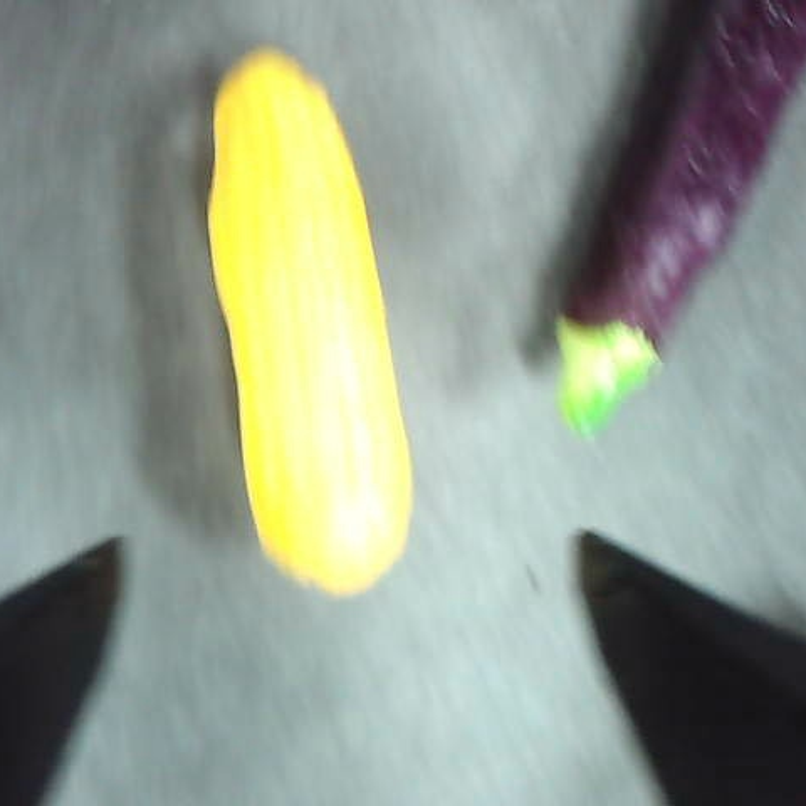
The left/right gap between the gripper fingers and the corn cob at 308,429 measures 1 cm to the left.
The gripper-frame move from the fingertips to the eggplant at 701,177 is 10 cm to the right, 6 cm up and 11 cm forward.
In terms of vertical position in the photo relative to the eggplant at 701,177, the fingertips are further down.
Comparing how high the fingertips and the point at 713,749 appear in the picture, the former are higher.
